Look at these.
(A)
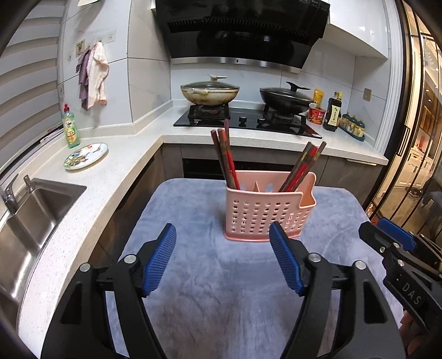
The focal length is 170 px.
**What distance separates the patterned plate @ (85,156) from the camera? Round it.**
50 cm

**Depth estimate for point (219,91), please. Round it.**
73 cm

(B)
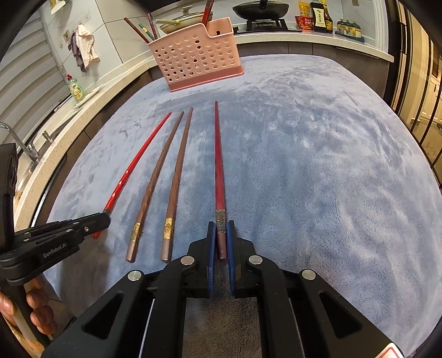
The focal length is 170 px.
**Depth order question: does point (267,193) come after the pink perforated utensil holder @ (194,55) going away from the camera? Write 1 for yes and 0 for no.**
0

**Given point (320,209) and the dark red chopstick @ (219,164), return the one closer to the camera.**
point (320,209)

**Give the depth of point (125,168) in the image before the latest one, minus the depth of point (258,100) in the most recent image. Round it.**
23 cm

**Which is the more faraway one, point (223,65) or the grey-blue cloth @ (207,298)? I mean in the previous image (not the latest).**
point (223,65)

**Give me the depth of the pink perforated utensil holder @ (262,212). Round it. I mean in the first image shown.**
30 cm

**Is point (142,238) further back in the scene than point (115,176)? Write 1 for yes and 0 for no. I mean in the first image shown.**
0

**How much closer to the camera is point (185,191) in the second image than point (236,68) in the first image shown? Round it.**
82 cm

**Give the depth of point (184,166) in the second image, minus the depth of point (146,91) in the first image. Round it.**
-55 cm

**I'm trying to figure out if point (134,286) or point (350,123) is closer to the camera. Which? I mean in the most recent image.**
point (134,286)

